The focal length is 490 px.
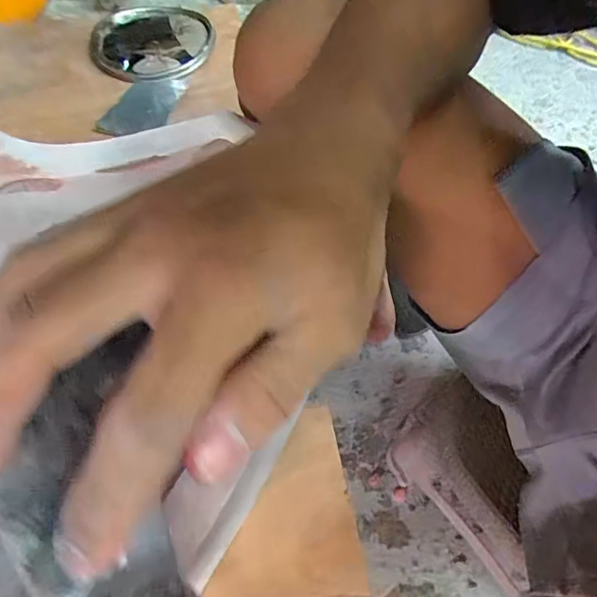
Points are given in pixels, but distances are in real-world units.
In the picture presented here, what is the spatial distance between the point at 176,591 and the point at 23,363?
0.088m

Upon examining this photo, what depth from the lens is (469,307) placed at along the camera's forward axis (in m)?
0.399

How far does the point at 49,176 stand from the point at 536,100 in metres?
1.007

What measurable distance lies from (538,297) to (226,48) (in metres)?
0.493

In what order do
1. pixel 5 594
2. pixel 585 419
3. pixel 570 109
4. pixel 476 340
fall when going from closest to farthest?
pixel 5 594, pixel 585 419, pixel 476 340, pixel 570 109

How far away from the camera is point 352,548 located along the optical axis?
0.349 metres

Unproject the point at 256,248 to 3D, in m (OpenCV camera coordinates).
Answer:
(-0.013, -0.015, 0.143)

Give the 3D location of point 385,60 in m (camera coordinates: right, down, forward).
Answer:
(0.049, -0.134, 0.269)

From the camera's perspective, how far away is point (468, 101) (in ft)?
1.039

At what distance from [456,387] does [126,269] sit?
0.427m

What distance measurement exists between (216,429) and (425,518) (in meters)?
0.542

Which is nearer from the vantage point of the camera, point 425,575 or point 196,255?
point 196,255

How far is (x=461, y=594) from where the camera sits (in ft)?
1.829

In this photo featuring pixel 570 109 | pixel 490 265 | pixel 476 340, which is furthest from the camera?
pixel 570 109

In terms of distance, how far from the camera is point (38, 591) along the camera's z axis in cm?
13.6

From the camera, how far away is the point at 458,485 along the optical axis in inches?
18.74

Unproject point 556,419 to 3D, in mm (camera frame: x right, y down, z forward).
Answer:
(190, 89, 360)

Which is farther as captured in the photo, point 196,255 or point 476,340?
point 476,340

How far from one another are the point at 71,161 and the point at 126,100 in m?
0.258

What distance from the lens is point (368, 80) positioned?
275 millimetres

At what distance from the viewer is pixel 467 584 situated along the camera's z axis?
56.3 centimetres

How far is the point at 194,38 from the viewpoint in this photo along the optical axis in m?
0.618

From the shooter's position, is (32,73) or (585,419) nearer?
(585,419)
